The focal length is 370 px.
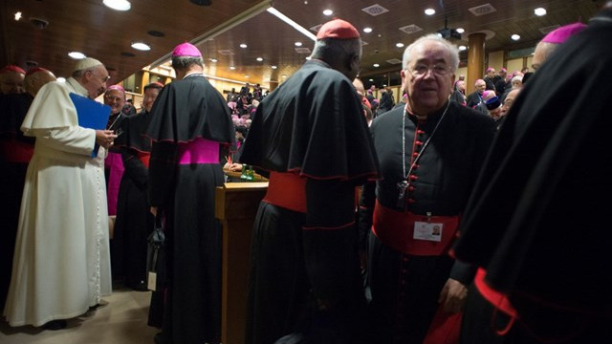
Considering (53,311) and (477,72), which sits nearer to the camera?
(53,311)

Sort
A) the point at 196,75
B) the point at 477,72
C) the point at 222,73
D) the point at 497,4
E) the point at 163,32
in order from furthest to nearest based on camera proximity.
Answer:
the point at 222,73 → the point at 477,72 → the point at 497,4 → the point at 163,32 → the point at 196,75

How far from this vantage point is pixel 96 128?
306cm

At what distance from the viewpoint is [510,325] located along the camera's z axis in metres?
0.81

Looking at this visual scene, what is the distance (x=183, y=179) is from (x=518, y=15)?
34.4 ft

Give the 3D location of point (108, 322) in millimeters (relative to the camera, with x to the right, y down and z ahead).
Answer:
(-1638, 1249, 3068)

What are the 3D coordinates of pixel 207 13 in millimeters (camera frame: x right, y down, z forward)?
(-1350, -2179, 5094)

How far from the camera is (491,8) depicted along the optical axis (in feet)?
30.0

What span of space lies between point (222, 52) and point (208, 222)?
42.7 ft

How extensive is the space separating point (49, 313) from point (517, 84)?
6.35 m

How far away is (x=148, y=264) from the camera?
2.44 meters

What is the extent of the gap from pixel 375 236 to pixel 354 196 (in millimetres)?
356

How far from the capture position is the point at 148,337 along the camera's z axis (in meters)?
2.81

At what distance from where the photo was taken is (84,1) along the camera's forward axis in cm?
485

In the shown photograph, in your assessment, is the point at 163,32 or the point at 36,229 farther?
the point at 163,32

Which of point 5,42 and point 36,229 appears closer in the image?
point 36,229

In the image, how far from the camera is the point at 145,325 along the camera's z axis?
9.93 ft

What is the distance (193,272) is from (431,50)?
6.42 ft

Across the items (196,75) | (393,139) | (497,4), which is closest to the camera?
(393,139)

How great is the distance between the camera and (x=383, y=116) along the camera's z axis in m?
1.96

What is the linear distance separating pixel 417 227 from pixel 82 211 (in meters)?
2.63

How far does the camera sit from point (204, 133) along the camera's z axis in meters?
2.50

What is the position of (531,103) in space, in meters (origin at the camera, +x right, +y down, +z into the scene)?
(0.47, -0.14, 0.77)
